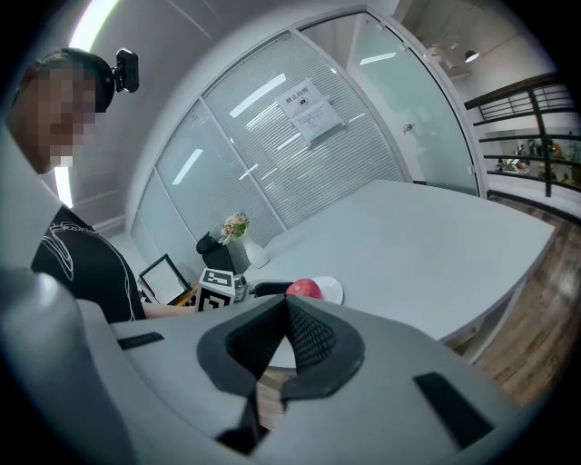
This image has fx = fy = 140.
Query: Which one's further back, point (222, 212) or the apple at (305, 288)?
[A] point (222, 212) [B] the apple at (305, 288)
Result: A
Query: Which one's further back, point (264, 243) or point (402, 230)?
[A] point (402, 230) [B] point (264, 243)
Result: B
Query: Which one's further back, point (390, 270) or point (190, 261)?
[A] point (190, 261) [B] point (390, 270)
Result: A
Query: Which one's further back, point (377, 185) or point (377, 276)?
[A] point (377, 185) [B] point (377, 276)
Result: A
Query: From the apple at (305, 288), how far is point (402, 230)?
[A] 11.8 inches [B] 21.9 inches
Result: A
